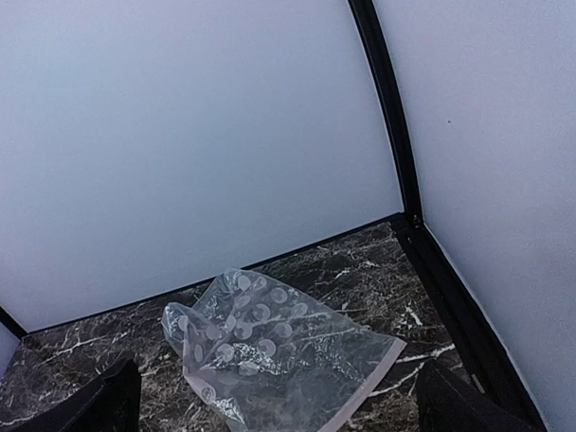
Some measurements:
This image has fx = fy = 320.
How far into the scene is the spot at (257, 67), counting from the camera? (Unit: cm) Just the number.
48.4
Give the depth of the spot at (463, 336) relative to the camera. (Unit: cm) Just the number.
37.0
Along the viewing direction, how far away is the spot at (414, 382)? (Unit: cm) Just the number.
34.0
What distance is the spot at (507, 182) from the camera at? (Unit: cm) Just the number.
27.3
I want to know how far the spot at (524, 119) is from the camera. (Unit: cm) Just the number.
21.2
Out of the spot at (508, 258) and the spot at (240, 191), which is closer in?
spot at (508, 258)
What's the as-the-crow-flies distance from the spot at (414, 382) to the spot at (240, 191)? (Unit: cm) Just the number.
42.9
